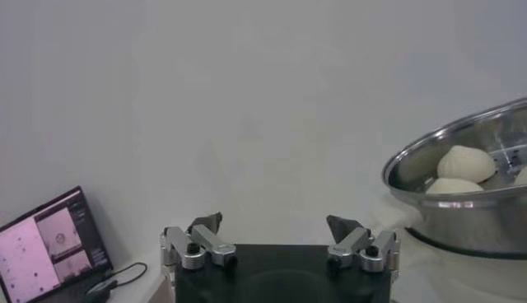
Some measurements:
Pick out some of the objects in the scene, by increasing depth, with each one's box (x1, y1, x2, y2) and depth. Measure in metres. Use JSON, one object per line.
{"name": "silver metal bowl", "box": [383, 98, 527, 259], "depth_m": 0.261}
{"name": "white bun", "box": [514, 167, 527, 185], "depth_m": 0.360}
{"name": "white bun", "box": [426, 178, 483, 194], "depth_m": 0.364}
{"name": "white bun", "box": [437, 146, 496, 183], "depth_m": 0.410}
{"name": "black laptop", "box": [0, 187, 112, 303], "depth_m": 0.776}

